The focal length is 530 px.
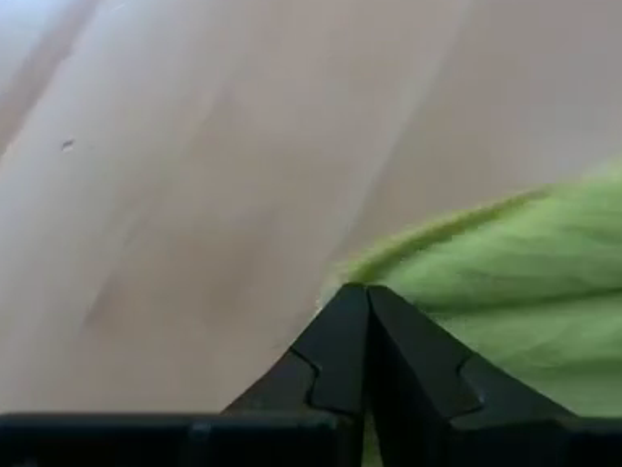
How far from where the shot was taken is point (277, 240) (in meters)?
0.117

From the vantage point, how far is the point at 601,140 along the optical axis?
0.108 m

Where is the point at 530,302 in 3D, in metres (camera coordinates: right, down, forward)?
(0.045, 0.014, 0.106)

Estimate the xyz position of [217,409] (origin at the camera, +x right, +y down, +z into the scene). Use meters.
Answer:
(-0.020, 0.038, 0.116)

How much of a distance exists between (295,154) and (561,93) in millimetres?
60

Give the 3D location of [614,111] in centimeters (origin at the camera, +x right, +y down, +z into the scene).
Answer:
(6.5, -2.6, 10.8)

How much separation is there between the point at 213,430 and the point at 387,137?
3.62 inches

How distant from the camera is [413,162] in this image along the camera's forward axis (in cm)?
11.5

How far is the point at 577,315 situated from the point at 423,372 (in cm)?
5.2

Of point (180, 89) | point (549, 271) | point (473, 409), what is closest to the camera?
point (473, 409)

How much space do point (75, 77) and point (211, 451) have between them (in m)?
0.125

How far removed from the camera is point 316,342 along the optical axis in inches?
3.06

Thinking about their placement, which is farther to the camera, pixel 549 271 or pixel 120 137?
pixel 120 137

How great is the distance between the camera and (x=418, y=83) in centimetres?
11.7

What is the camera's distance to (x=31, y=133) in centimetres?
13.3

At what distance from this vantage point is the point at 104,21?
0.443ft

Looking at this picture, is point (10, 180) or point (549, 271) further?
point (10, 180)

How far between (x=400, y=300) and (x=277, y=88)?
59 millimetres

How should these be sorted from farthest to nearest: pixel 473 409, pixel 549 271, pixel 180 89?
1. pixel 180 89
2. pixel 549 271
3. pixel 473 409

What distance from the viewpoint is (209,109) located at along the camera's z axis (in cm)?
12.5

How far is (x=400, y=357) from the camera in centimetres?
7.4

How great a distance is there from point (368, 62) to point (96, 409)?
0.100 metres

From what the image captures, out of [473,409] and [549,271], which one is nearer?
[473,409]
